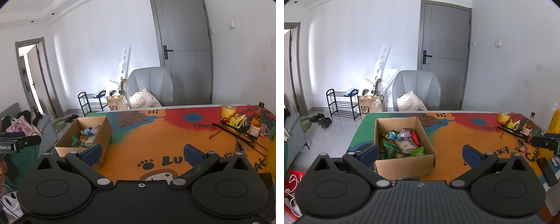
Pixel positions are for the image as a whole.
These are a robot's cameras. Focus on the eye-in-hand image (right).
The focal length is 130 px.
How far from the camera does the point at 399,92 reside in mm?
1193

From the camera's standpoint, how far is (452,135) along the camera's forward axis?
560mm

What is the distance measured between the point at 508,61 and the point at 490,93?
49.3 centimetres

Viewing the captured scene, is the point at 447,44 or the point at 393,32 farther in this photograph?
the point at 447,44

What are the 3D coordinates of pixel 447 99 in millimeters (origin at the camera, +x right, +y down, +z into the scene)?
(491, -281, 2292)

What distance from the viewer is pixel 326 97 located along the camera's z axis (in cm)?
206.0

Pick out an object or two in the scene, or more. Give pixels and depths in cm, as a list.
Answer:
- snack box (405, 143): 41.0 cm

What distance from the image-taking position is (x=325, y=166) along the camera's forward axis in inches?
2.74

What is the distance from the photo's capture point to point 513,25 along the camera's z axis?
2.575 feet

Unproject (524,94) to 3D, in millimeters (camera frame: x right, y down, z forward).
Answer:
(906, -180, 847)

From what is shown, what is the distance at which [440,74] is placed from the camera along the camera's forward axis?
6.796 ft

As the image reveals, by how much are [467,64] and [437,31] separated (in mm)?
753

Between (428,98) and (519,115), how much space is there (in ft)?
2.861

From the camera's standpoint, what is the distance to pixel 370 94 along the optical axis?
1.910 m

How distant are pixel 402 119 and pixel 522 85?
1.087 m

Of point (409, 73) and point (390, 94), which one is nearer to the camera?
point (409, 73)

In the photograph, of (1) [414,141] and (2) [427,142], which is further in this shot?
(1) [414,141]

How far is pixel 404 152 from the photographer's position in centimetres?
38.0
